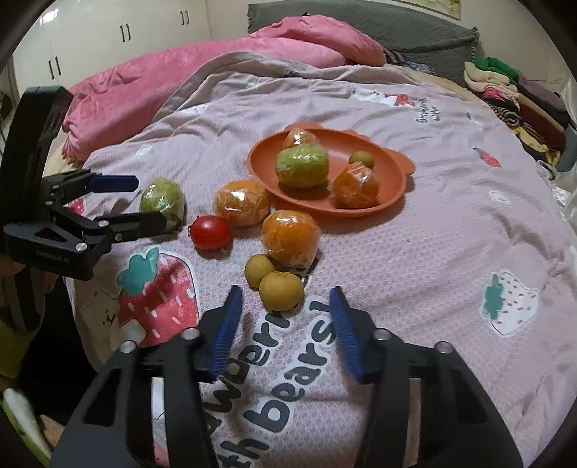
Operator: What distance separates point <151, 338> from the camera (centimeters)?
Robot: 12.4cm
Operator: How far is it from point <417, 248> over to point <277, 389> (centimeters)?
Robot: 13.2cm
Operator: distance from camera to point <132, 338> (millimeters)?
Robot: 124mm
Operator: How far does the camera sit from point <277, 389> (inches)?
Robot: 3.7in
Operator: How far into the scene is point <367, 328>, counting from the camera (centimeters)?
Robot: 8.2cm
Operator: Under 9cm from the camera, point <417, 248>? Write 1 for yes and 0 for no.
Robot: 0
